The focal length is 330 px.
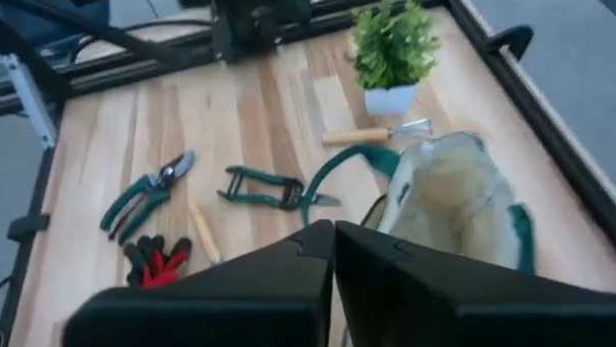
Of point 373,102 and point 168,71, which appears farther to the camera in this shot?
point 168,71

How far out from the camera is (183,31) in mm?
657

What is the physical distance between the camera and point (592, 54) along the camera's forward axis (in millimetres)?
1627

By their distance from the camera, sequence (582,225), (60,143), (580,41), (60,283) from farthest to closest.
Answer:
1. (580,41)
2. (60,143)
3. (60,283)
4. (582,225)

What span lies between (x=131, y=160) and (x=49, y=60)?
25.8cm

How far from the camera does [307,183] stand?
1.503 feet

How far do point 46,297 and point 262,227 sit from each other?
0.979ft

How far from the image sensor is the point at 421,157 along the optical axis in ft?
1.029

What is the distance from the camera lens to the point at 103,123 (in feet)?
1.860

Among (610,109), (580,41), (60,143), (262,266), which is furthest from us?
(580,41)

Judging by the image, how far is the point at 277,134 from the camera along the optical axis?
0.507m

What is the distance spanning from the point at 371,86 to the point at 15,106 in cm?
65.4

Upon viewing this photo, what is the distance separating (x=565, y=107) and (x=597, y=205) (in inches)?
56.04

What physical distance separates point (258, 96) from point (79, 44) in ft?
1.422

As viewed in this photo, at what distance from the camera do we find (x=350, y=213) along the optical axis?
0.428 meters

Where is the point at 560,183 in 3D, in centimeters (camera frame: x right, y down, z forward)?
(31.5, 1.2, 41.3)

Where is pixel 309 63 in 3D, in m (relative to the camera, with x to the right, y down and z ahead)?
(0.002, -0.191, 0.577)

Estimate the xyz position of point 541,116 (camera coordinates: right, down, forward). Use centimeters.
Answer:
(31.7, -7.8, 45.0)

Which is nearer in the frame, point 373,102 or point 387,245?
point 387,245

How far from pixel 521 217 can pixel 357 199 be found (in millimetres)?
207

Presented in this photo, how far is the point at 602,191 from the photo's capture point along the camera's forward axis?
1.272 ft

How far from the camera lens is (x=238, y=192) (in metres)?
0.463
